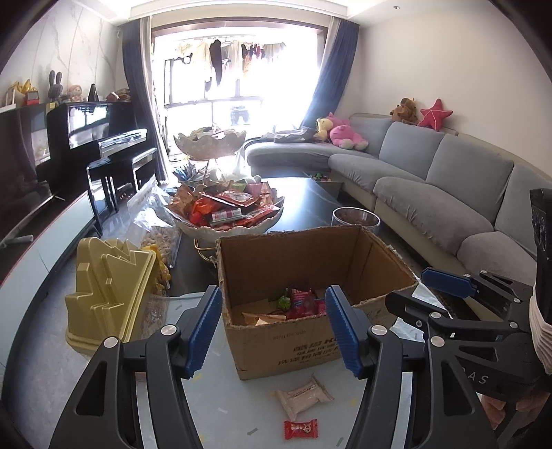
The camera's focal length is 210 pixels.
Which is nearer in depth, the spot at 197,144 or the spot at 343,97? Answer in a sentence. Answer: Of the spot at 197,144 and the spot at 343,97, the shallower in depth is the spot at 197,144.
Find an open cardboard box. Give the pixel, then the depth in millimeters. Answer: 311,349, 221 mm
